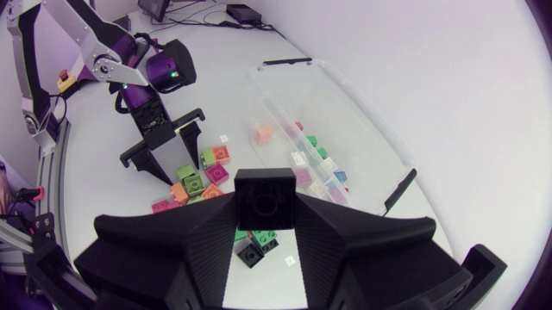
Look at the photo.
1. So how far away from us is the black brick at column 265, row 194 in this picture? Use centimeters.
I'd estimate 9.9 centimetres.
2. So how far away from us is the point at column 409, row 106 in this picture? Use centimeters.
I'd estimate 45.2 centimetres.
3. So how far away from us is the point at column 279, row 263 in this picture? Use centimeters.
I'd estimate 29.1 centimetres.
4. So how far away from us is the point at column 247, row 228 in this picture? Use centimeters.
I'd estimate 10.0 centimetres.
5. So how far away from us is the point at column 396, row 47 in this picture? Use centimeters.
I'd estimate 42.2 centimetres.
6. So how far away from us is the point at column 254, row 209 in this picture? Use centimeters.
I'd estimate 10.0 centimetres.
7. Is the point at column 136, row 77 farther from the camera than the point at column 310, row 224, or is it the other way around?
The point at column 136, row 77 is deeper.
